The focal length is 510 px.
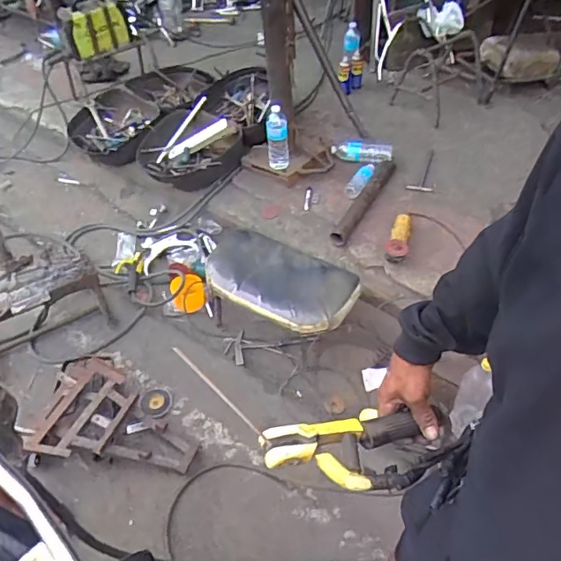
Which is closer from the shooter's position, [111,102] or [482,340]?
[482,340]

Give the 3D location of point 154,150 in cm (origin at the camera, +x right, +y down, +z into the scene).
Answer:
(-54.8, -56.7, 224.1)

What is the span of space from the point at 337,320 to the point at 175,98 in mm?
1778

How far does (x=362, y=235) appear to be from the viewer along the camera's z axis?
198.1 centimetres

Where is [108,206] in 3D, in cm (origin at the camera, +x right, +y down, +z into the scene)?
(-82.1, -35.3, 246.1)

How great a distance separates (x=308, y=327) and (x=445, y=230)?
83.8 centimetres

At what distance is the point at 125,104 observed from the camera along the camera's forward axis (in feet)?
8.296

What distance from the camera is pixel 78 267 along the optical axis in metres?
1.652

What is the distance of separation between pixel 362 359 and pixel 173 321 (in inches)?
27.18

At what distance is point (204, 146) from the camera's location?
223.3 centimetres

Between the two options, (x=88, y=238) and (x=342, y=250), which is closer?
(x=342, y=250)

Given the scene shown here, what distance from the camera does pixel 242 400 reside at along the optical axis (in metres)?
1.577

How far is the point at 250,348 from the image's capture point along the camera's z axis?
1.794 meters

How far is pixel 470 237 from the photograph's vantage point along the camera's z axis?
1.997 meters

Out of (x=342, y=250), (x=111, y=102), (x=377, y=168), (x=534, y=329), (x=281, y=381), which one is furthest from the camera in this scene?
(x=111, y=102)

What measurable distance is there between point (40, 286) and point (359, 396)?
1.054 metres

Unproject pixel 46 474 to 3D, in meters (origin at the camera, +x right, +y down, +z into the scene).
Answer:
(-0.634, 0.524, 1.392)

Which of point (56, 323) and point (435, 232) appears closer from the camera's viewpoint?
point (56, 323)

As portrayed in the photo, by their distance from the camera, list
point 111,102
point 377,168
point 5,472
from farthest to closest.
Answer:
1. point 111,102
2. point 377,168
3. point 5,472

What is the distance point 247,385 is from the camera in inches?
65.02

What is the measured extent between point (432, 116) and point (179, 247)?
1.416 meters

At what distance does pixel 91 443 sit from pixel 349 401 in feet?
2.526

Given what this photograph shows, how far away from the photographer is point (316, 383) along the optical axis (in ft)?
5.550
